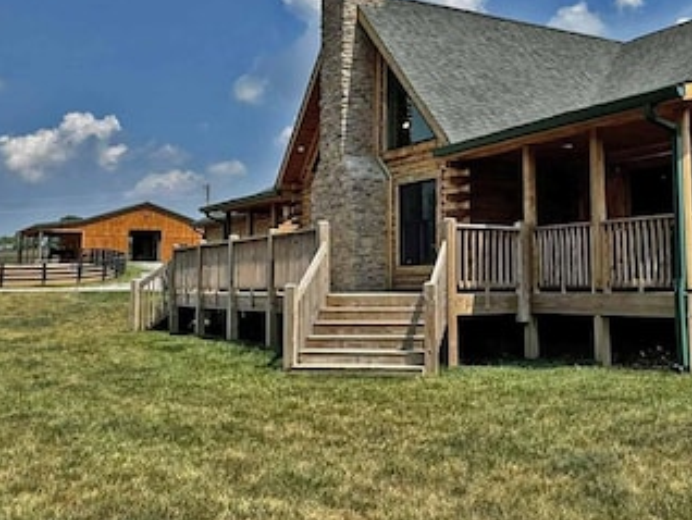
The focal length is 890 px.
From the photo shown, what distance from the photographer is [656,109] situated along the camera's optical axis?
34.4 ft

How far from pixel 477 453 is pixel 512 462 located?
15.3 inches

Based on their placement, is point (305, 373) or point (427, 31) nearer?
point (305, 373)

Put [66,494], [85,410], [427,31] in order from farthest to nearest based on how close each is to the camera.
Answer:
[427,31], [85,410], [66,494]

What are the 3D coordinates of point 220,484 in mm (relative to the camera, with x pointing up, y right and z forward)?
(-1545, -848, 6522)

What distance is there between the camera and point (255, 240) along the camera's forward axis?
615 inches

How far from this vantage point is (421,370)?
11.2m

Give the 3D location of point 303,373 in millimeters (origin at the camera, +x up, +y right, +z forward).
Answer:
(-1421, -511, 11676)

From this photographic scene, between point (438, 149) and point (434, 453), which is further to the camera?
point (438, 149)

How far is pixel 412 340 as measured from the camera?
12.0 m

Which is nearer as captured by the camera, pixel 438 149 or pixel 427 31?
pixel 438 149

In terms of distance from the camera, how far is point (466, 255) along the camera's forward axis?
1258 centimetres

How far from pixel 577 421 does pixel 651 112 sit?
172 inches

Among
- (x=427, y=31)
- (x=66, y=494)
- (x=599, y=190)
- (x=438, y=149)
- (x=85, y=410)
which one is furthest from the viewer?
(x=427, y=31)

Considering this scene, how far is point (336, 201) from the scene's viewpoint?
17761 millimetres

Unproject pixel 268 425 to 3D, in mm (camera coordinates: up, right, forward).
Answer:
(-1507, -686, 8529)

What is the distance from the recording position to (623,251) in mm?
11535

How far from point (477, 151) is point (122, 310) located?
44.7ft

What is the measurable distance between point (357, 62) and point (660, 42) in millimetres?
6726

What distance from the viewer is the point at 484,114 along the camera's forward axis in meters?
15.7

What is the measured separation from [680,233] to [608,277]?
1414 millimetres

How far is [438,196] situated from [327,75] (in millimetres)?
4138

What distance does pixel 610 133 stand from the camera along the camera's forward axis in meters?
13.3
